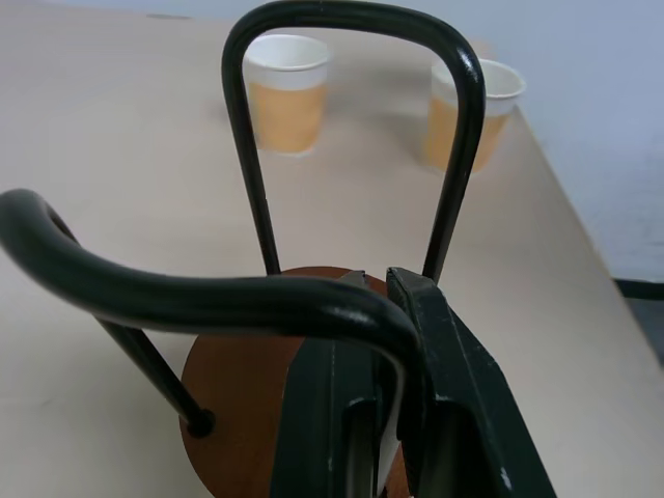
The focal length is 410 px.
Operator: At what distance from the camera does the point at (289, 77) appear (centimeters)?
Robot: 31.1 cm.
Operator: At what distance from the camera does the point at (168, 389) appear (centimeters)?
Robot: 11.8 cm.
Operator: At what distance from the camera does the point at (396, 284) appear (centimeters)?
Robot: 8.5 cm.
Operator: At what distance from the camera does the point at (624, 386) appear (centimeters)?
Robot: 23.5 cm.
